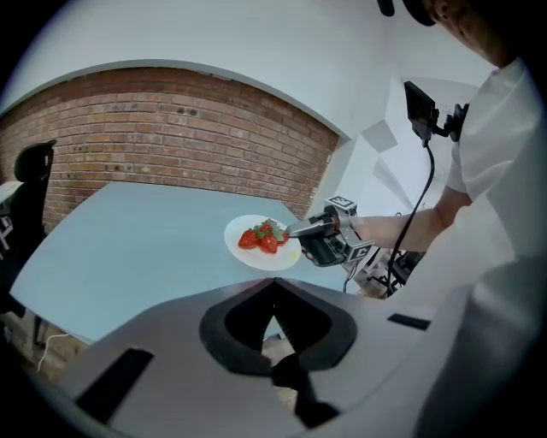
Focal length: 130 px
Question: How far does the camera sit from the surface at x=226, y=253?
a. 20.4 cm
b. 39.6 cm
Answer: b

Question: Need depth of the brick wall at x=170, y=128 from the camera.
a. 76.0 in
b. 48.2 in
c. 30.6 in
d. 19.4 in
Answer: d

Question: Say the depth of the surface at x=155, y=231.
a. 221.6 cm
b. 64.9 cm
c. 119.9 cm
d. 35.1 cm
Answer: d

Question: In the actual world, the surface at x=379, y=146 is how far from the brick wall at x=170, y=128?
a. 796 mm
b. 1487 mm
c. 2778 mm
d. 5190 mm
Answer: b

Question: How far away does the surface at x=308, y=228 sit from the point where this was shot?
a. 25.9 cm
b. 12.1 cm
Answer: a

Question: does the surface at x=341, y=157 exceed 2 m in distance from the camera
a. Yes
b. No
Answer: b

